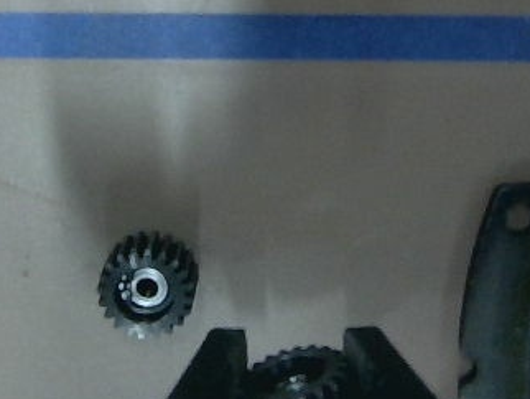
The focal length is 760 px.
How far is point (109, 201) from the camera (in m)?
0.175
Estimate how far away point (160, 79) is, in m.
0.168
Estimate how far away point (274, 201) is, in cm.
17.4
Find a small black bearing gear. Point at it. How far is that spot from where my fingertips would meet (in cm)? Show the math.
Where the fingertips would meet: pixel (292, 369), depth ≈ 16.0 cm
Small black bearing gear: pixel (150, 277), depth ≈ 17.1 cm
Ahead = object depth − fingertip depth = 17.1 − 16.0 = 1.1 cm
Right of the fingertips ≈ -3.1 cm
Down from the fingertips ≈ -1.7 cm
Distance = √(ahead² + right² + down²) = √(1.1² + (-3.1)² + (-1.7)²) = 3.7 cm
